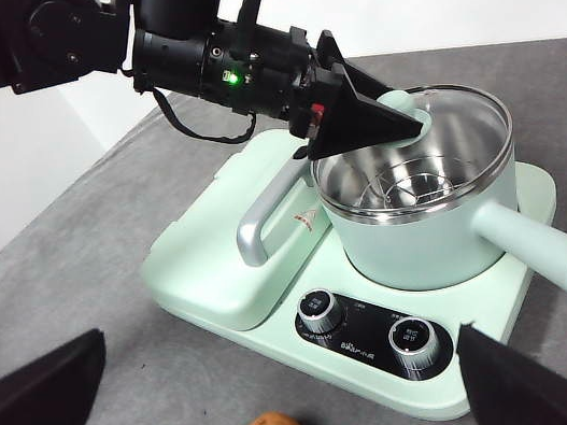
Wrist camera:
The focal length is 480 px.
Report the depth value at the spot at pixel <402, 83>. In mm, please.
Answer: Roughly 751 millimeters.
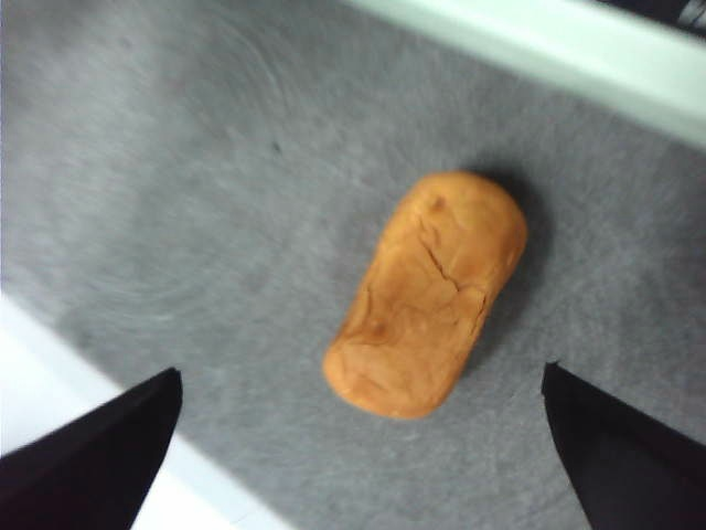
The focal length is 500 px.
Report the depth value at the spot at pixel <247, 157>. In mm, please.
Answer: Roughly 238 millimeters.
